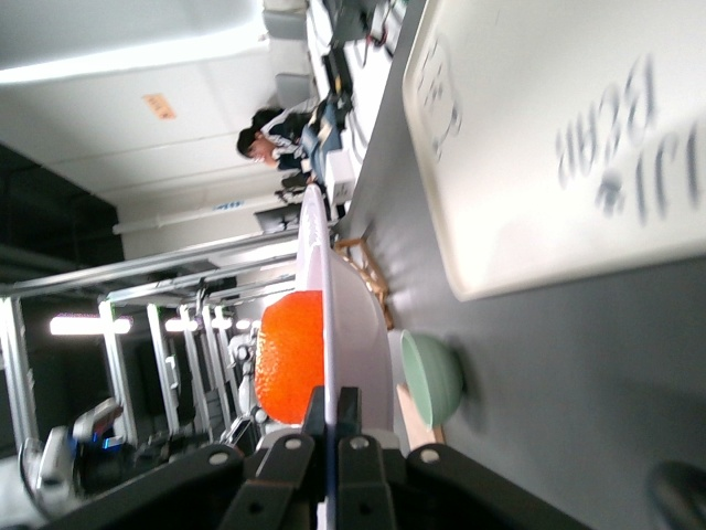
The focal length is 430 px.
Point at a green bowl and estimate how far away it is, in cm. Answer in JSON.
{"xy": [430, 364], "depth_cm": 53.5}
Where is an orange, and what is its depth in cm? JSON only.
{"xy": [290, 339], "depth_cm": 18.8}
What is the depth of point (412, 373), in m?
0.63
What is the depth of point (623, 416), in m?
0.25
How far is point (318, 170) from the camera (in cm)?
141.5
